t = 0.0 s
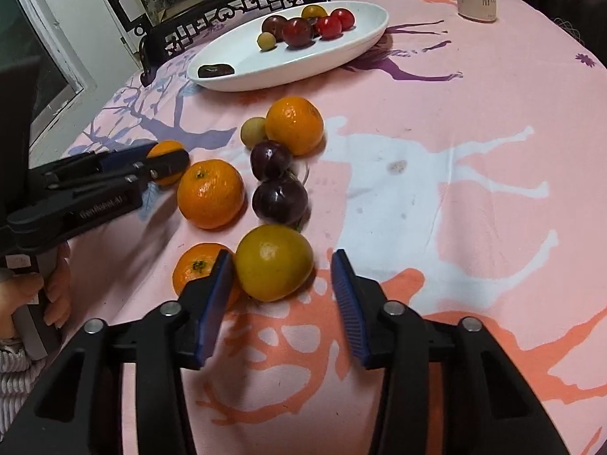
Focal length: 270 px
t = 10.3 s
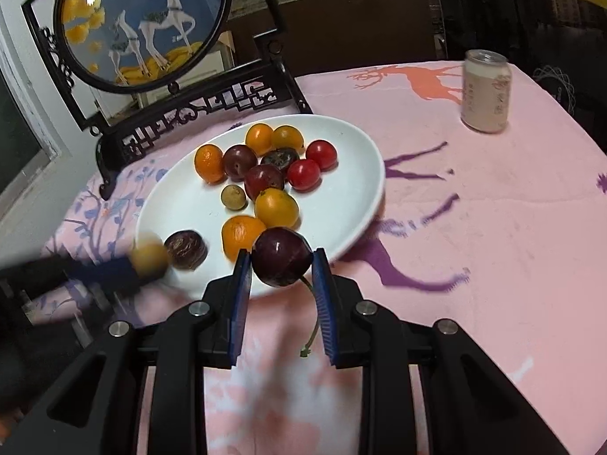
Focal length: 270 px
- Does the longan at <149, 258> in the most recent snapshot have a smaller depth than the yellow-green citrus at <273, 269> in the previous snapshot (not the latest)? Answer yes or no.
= no
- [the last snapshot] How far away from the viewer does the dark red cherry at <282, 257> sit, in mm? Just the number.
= 117
